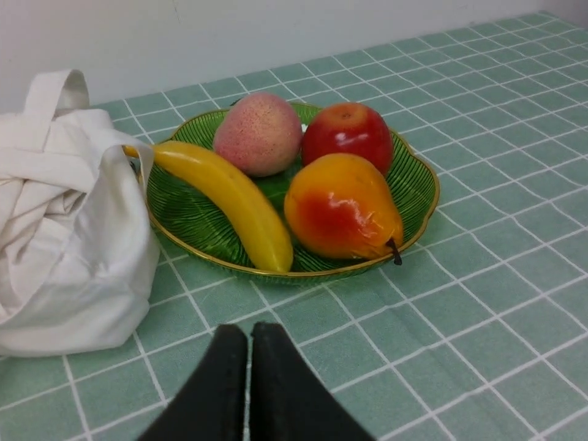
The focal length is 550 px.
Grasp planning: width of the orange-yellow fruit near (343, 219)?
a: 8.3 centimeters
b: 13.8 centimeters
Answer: a: 8.3 centimeters
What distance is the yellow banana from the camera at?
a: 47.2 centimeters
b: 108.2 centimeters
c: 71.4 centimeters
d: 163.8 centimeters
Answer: a: 47.2 centimeters
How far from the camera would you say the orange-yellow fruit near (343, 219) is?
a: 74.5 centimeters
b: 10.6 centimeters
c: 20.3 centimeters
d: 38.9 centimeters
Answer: d: 38.9 centimeters
